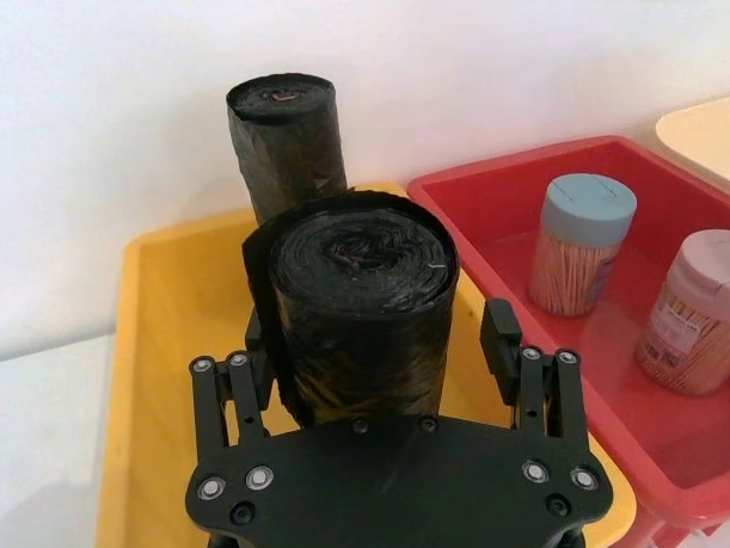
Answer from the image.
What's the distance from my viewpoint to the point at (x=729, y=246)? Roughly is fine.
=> 9in
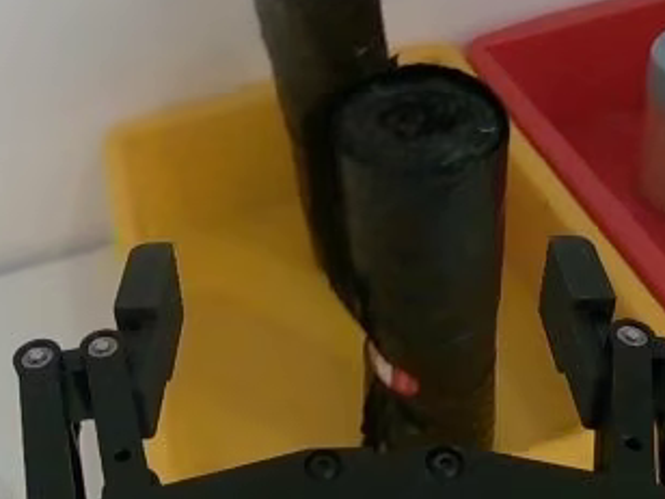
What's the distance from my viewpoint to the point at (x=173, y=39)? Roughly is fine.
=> 15in
